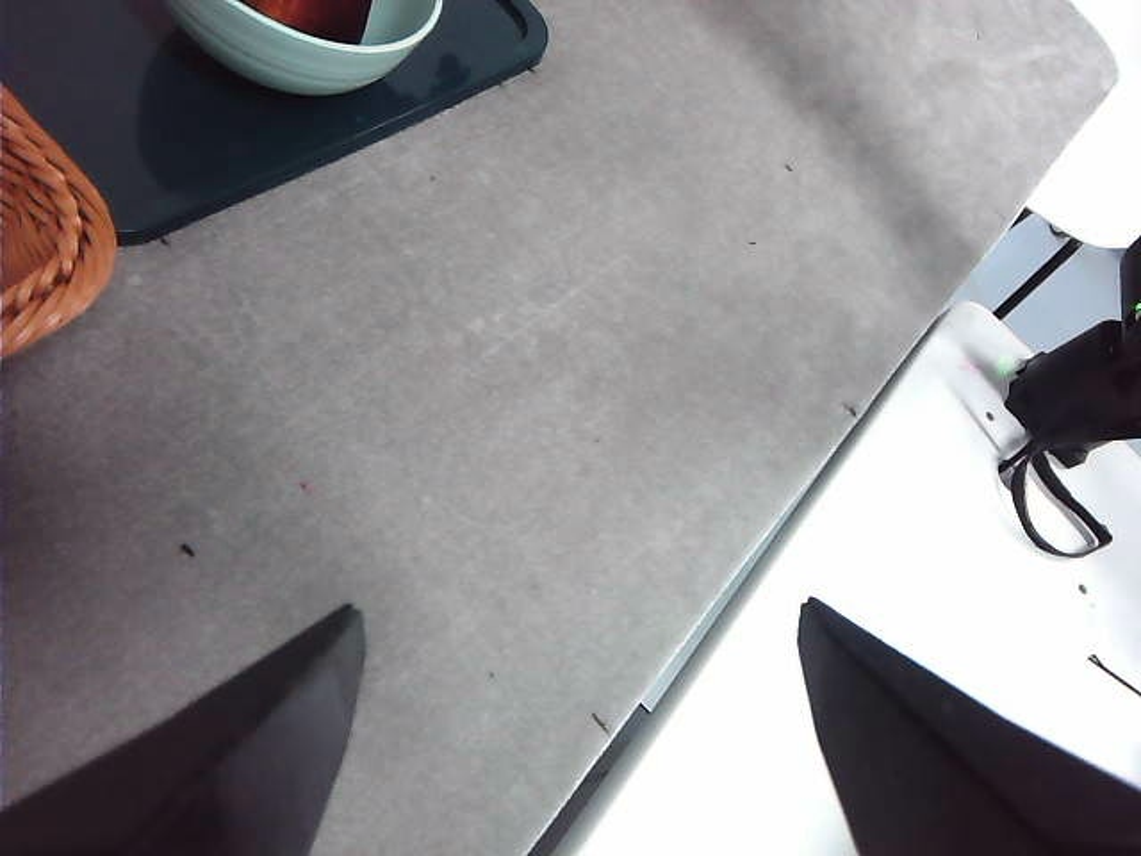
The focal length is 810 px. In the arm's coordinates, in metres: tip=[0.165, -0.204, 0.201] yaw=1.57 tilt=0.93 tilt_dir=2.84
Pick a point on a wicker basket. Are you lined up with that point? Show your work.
Wicker basket: pixel (57, 230)
Spot straight below the gripper: (392, 771)
Gap right in the picture ≈ -0.123 m
Gap up in the picture ≈ 0.132 m
Picture right, in the arm's axes = (cos(yaw), sin(yaw)) = (cos(1.57), sin(1.57)) = (0.001, 1.000)
Picture up, in the arm's axes = (-sin(yaw), cos(yaw)) = (-1.000, 0.001)
Move = gap right · picture right + gap up · picture up = -0.123 · (0.001, 1.000) + 0.132 · (-1.000, 0.001) = (-0.132, -0.123) m
Goal = tip + move = (0.165, -0.204) + (-0.132, -0.123) = (0.033, -0.327) m
Distance to move = √((-0.132)² + (-0.123)²) = 0.180 m
Lined up (within 0.02 m)? 0.180 ≥ 0.02, so no
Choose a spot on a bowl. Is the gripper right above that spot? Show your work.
Bowl: pixel (268, 52)
Spot straight below the gripper: (392, 771)
Gap right in the picture ≈ -0.084 m
Gap up in the picture ≈ 0.240 m
Picture right, in the arm's axes = (cos(yaw), sin(yaw)) = (cos(1.57), sin(1.57)) = (0.001, 1.000)
Picture up, in the arm's axes = (-sin(yaw), cos(yaw)) = (-1.000, 0.001)
Move = gap right · picture right + gap up · picture up = -0.084 · (0.001, 1.000) + 0.240 · (-1.000, 0.001) = (-0.240, -0.084) m
Goal = tip + move = (0.165, -0.204) + (-0.240, -0.084) = (-0.075, -0.288) m
Distance to move = √((-0.240)² + (-0.084)²) = 0.254 m
Lined up (within 0.02 m)? 0.254 ≥ 0.02, so no
